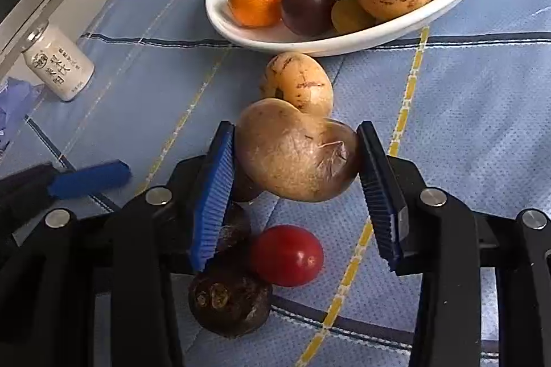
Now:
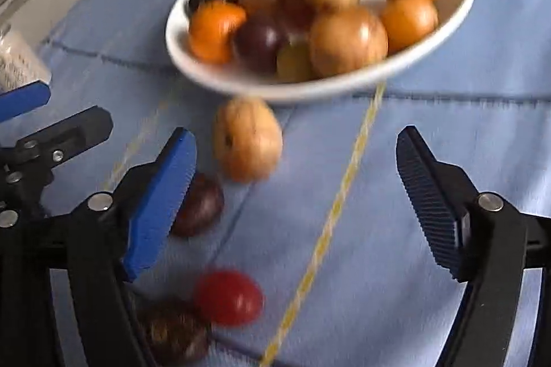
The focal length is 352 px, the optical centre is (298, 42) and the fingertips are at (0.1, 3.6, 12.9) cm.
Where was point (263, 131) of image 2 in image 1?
[313, 83]
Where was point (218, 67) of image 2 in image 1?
[263, 30]
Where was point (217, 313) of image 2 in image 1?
[276, 275]
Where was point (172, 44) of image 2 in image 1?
[214, 16]
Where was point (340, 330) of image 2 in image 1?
[403, 280]
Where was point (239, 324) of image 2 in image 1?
[300, 283]
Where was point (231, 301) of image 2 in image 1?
[290, 261]
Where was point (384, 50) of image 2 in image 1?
out of view
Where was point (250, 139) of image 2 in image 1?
[300, 92]
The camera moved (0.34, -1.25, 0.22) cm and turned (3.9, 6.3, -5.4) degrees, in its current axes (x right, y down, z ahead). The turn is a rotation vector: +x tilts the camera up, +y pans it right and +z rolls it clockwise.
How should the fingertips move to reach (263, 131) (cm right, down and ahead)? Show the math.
In image 1: (313, 83)
Lens distortion: too large to triangulate
Depth by eye ≈ 17.3 cm
Right of the camera = (x - centre x) × depth / focal length = (263 - 298) × 17.3 / 352 = -1.7 cm
Down from the camera = (y - centre y) × depth / focal length = (131 - 42) × 17.3 / 352 = 4.4 cm
Offset = (right, down, depth) - fingertips = (-1.7, 4.4, 17.3) - (0.1, 3.6, 12.9) = (-1.8, 0.8, 4.4) cm
If I closed now, would that point be between the fingertips? no
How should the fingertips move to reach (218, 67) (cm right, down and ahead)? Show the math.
In image 1: (263, 30)
Lens distortion: small
Without the rotation = (263, 30) rotated by (-3.9, -6.3, 5.4) degrees = (224, 49)
Parallax in y = 49 - 67 = -18 px
Pixels from centre = 49 - 42 = 7 px
Depth = (focal length × move down - pixels from centre × move ahead) / parallax = (352 × (-1.25) - 7 × 0.22) / (-18) = (-440 - 1.54) / (-18) = -441.54 / (-18) = 24.5 cm
Right of the camera = (x - centre x) × depth / focal length = (218 - 298) × 24.5 / 352 = -5.6 cm
Down from the camera = (y - centre y) × depth / focal length = (67 - 42) × 24.5 / 352 = 1.7 cm
Offset = (right, down, depth) - fingertips = (-5.6, 1.7, 24.5) - (0.1, 3.6, 12.9) = (-5.7, -1.9, 11.6) cm
If I closed now, would that point be between the fingertips? no
